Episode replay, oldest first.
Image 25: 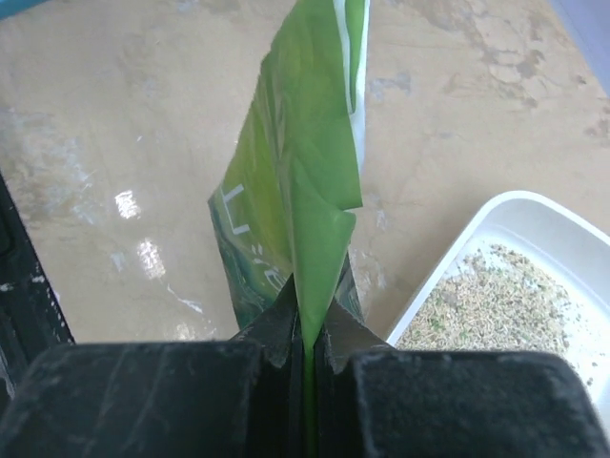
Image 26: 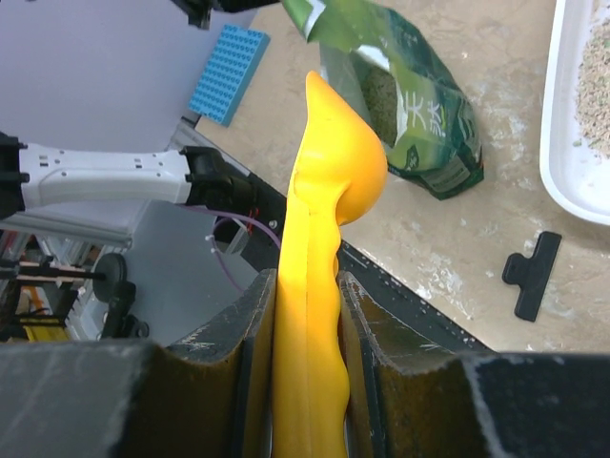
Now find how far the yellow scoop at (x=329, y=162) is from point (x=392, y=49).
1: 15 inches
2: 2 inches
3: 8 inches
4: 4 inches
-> 3
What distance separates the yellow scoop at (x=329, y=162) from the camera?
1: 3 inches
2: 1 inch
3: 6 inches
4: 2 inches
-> 3
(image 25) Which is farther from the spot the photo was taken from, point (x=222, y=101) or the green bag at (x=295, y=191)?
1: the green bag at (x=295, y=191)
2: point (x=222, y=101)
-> 2
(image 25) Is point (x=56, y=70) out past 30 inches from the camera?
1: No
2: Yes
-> 1
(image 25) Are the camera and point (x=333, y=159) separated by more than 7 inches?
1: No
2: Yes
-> 1
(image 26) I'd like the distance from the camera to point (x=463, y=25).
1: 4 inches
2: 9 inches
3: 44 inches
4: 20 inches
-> 4
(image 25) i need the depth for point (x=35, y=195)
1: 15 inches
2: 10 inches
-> 1
